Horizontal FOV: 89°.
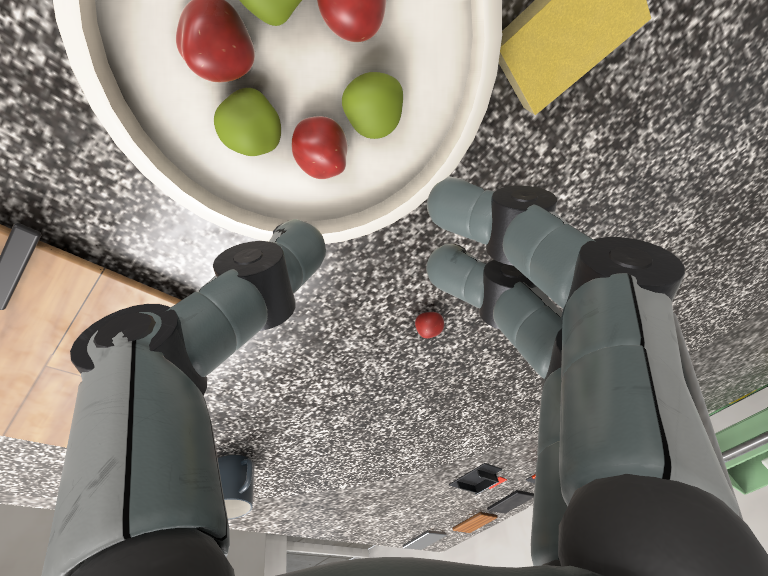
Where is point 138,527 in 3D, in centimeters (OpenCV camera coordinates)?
(-3.1, 3.0, 4.9)

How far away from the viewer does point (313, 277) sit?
58.4cm

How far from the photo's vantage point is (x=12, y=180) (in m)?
0.428

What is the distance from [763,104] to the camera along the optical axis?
531mm

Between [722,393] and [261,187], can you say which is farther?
[722,393]

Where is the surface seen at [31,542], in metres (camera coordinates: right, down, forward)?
(-1.806, 1.304, 2.005)

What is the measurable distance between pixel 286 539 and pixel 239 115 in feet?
13.659

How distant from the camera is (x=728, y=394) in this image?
43.47 inches

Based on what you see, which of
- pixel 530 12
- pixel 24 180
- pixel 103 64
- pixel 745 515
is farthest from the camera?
pixel 745 515

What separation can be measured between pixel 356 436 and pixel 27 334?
622 mm

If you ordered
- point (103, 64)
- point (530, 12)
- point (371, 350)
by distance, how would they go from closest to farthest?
1. point (103, 64)
2. point (530, 12)
3. point (371, 350)

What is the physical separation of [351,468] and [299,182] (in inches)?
31.70

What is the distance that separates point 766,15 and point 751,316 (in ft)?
2.193

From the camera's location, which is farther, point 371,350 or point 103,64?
point 371,350

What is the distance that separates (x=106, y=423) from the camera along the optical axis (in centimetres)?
6.1

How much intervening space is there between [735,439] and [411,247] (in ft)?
4.450

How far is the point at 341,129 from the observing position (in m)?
0.380

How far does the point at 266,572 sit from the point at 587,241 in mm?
4154

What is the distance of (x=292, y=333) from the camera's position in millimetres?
651

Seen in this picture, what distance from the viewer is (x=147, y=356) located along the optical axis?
0.074 meters

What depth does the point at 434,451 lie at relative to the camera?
1011 mm

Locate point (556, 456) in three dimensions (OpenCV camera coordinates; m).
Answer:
(0.031, 0.030, 0.070)

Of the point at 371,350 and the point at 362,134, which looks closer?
the point at 362,134
